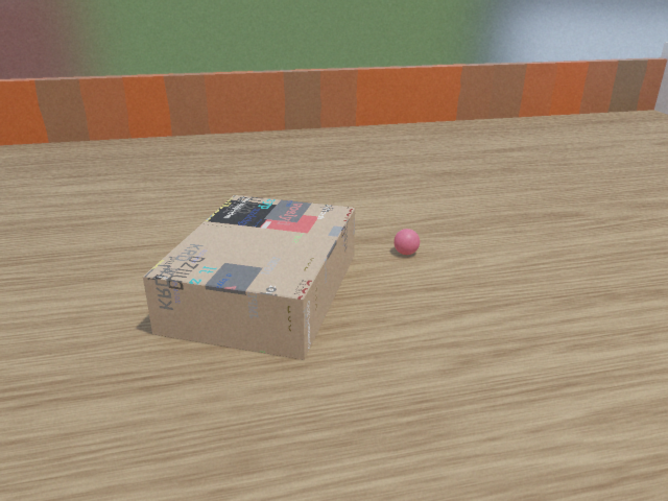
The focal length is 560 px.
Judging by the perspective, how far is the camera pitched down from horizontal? Around 27 deg
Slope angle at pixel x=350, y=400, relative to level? Around 0 deg
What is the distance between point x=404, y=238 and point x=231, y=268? Around 8 inches
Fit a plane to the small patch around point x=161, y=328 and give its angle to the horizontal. Around 90 deg
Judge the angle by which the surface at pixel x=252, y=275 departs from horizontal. Around 0 deg
